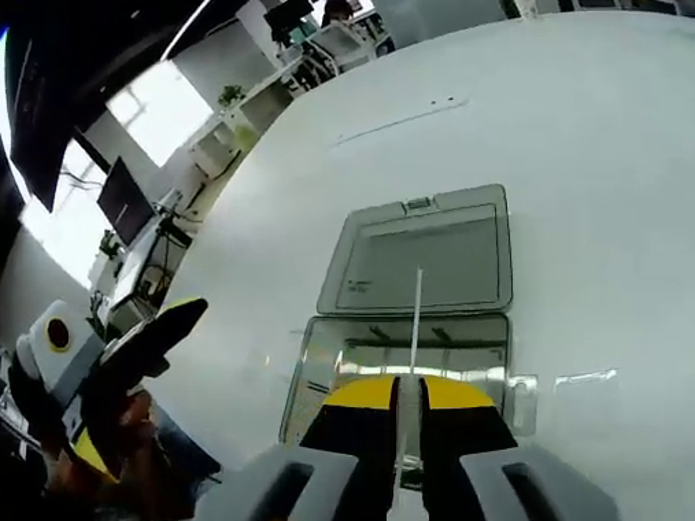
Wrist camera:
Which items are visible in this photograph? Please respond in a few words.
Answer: Gripper jaws, clear case, thin rod, table, monitors, chair, plants
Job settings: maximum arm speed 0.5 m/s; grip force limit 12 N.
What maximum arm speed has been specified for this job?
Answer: The maximum arm speed specified is 0.5 m/s.
How far from the camera would you say the white table located at [623, 161] is, in cm?
Answer: approximately 18.3 cm
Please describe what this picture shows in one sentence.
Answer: A gripper with black and yellow jaws holds a thin, pale rod above a transparent plastic case on a white table in an office, with a second similar gripper at the left.
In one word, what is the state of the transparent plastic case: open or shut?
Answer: Open
